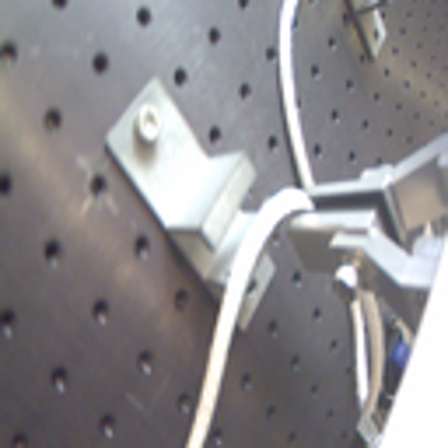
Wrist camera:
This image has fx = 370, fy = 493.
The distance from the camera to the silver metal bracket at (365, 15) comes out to 228 millimetres.
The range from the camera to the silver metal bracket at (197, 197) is 136 millimetres.
